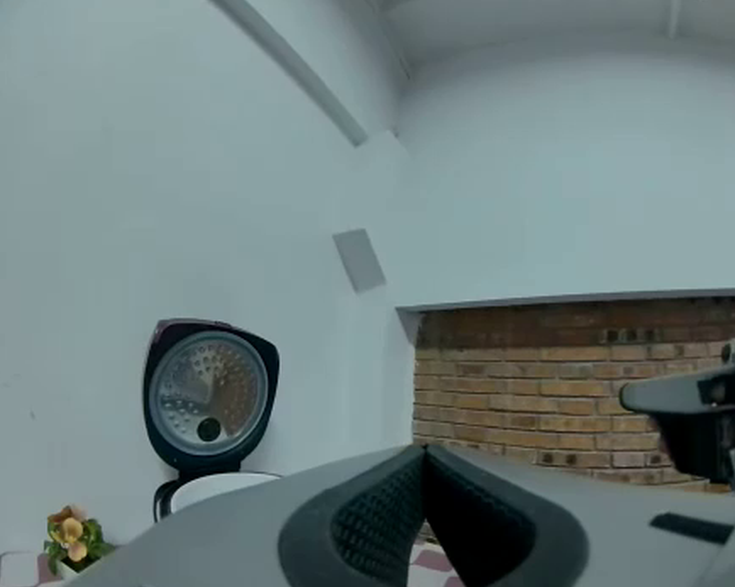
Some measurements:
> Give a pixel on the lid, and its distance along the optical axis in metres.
(209, 393), 0.430 metres
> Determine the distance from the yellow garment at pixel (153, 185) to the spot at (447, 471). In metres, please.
This photo doesn't show any yellow garment.
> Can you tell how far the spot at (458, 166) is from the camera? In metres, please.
approximately 0.964 metres
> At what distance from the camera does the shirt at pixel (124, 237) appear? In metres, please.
I can't tell, because I don't see any shirt.
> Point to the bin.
I can't find the bin in this picture.
